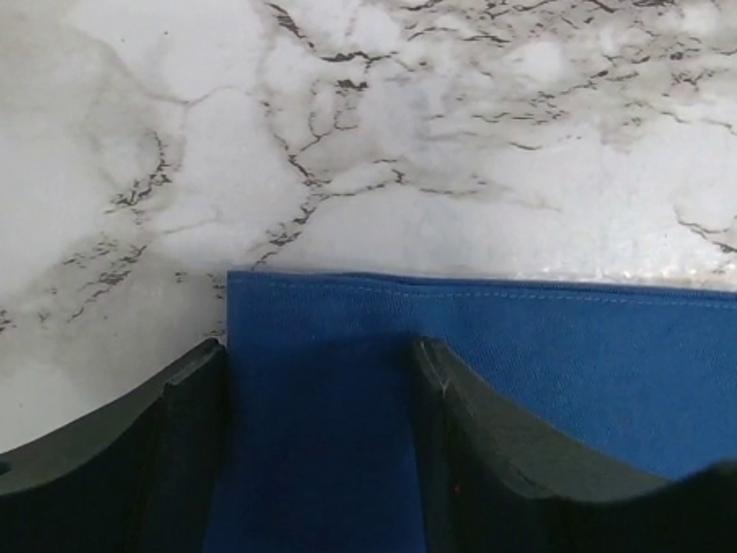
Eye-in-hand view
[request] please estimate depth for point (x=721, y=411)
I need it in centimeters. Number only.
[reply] 15.6
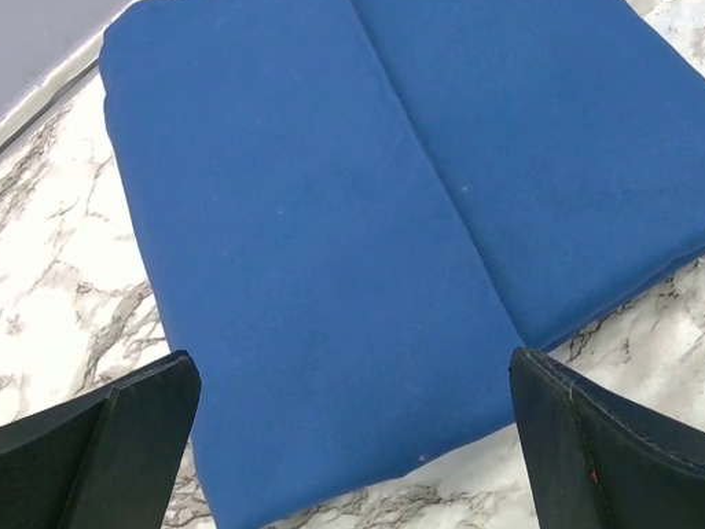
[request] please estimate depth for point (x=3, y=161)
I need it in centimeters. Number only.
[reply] 45.1
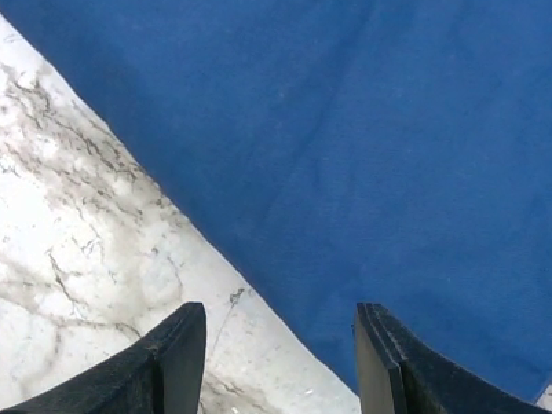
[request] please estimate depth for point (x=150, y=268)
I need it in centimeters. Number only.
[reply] 27.2
